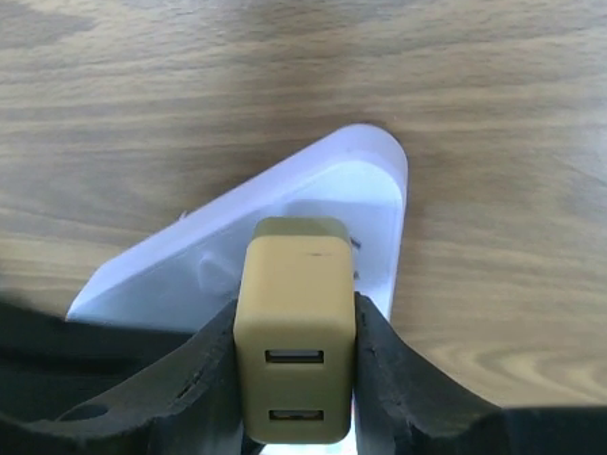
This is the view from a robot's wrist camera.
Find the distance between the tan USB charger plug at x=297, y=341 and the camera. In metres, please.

Depth: 0.114 m.

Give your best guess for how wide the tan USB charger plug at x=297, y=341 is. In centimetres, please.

Probably around 2.6 cm.

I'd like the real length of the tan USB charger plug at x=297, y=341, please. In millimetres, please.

close to 56 mm

